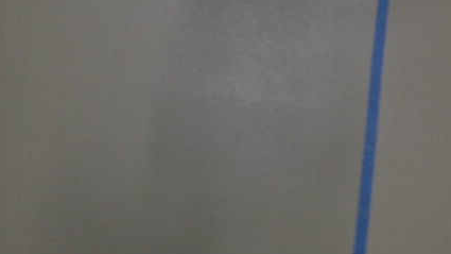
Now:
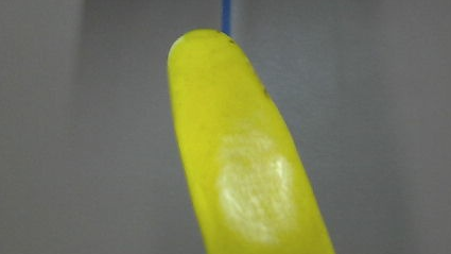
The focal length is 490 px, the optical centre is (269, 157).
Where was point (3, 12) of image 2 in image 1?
out of view
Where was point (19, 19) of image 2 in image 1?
out of view
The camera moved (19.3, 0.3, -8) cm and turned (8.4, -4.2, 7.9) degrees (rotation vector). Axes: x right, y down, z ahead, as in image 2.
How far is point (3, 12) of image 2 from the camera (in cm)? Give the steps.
Match in image 1: out of view, so can't triangulate
Depth by eye ≈ 54.8 cm
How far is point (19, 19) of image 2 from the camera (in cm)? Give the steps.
Match in image 1: out of view, so can't triangulate
Depth by eye ≈ 54.4 cm
